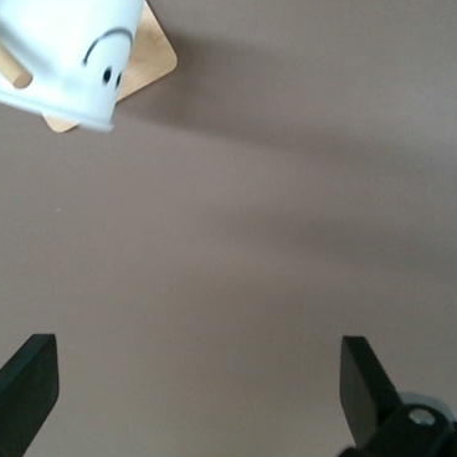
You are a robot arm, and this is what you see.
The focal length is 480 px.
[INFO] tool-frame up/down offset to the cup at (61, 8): 14.1 centimetres up.
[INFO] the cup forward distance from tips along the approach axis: 8.6 centimetres.
